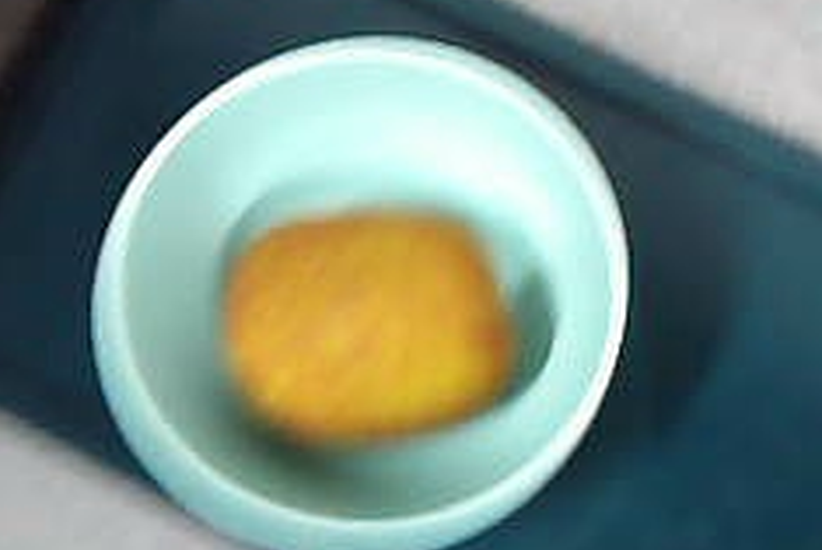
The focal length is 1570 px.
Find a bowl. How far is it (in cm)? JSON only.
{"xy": [362, 499], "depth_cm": 37.4}
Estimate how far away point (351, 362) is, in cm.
37.3
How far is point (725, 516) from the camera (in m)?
0.41
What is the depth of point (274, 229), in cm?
38.6
